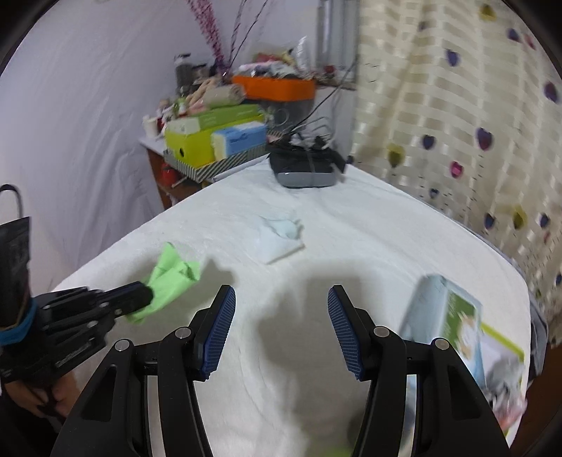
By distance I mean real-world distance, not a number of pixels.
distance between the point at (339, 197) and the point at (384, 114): 30.0 centimetres.
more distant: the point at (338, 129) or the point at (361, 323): The point at (338, 129).
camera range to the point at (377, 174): 57.5 centimetres.
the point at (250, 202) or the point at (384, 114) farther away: The point at (384, 114).
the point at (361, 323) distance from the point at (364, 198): 38.4 centimetres.
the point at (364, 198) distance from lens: 41.9 centimetres.
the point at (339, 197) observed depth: 41.8 centimetres.
